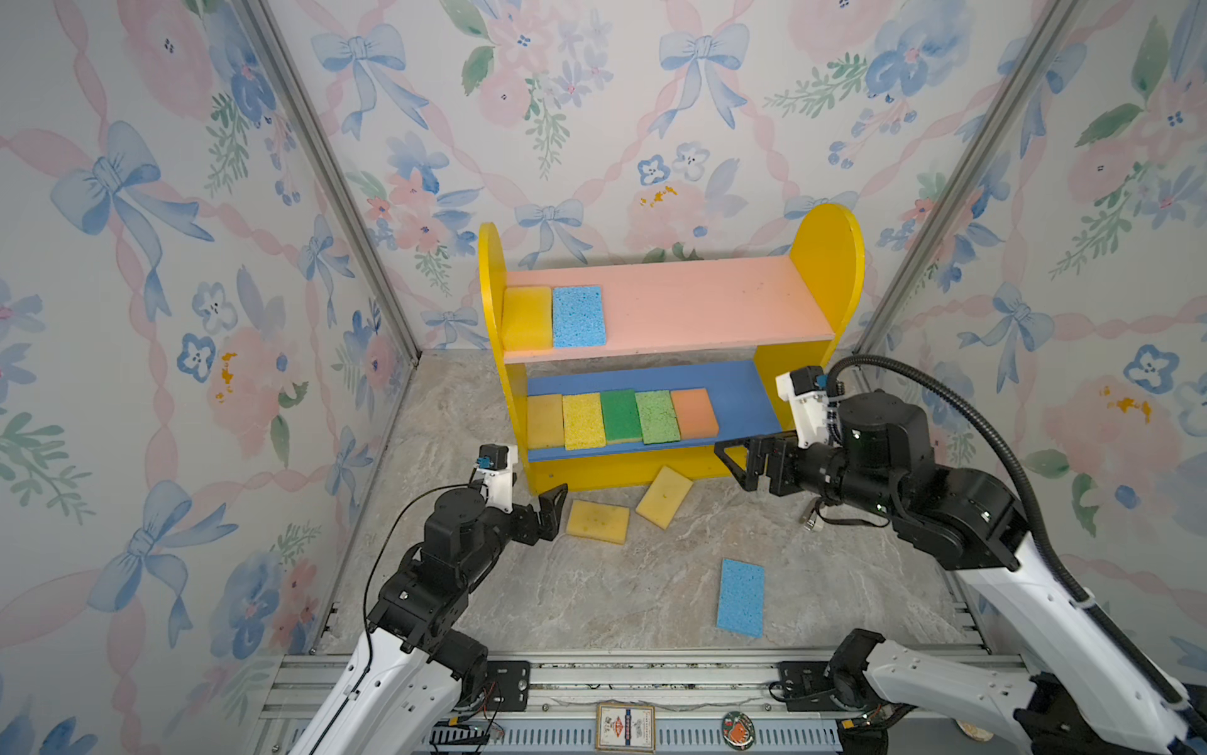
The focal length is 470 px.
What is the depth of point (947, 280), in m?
0.962
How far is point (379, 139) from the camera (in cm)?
86.4
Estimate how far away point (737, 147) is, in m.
0.876
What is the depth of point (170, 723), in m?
0.580
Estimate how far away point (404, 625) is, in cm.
50.7
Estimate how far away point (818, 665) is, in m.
0.768
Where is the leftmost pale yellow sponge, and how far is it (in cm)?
(610, 523), 91.7 cm
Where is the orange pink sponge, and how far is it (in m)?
(694, 411), 0.906 m
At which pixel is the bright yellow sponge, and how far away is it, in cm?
(582, 412), 91.2 cm
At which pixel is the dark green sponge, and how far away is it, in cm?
(622, 426), 89.2 cm
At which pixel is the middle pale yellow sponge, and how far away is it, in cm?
(544, 413), 90.7 cm
